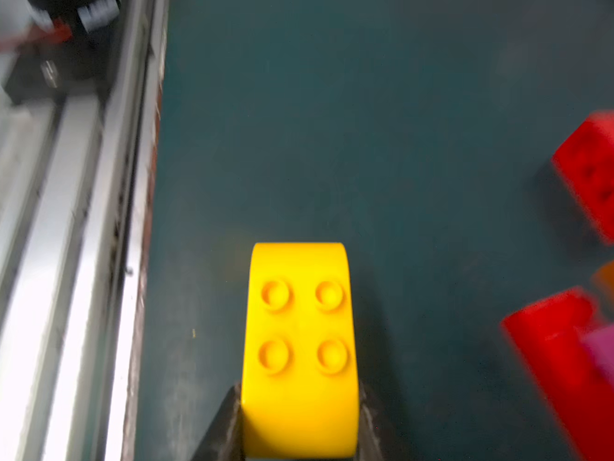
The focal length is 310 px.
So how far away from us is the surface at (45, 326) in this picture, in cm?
13.8cm
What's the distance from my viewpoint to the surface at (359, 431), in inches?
3.5in
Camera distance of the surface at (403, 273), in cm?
16.6cm
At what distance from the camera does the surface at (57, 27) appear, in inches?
8.3in
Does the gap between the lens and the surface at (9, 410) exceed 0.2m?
no
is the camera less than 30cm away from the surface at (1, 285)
yes
